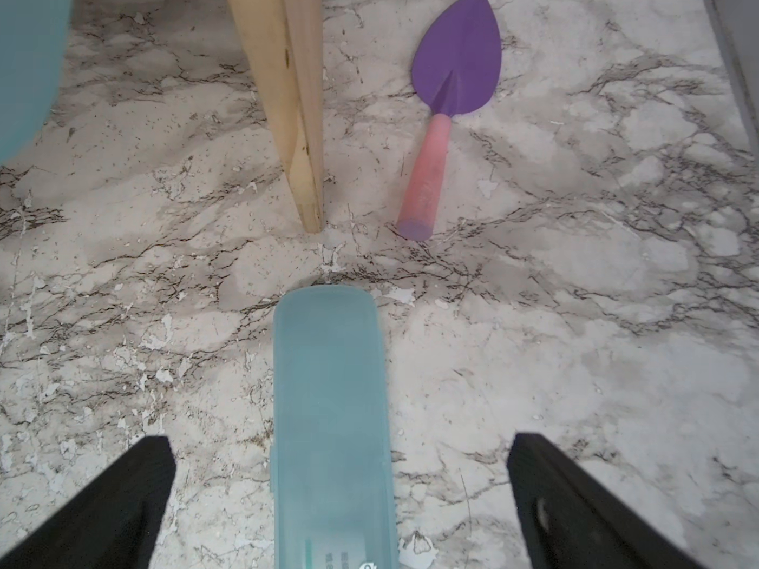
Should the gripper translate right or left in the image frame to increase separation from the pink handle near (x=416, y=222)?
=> Left
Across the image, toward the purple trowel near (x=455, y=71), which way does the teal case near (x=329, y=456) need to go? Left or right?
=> Right
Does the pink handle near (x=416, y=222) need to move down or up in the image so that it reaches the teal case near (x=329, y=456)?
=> Down
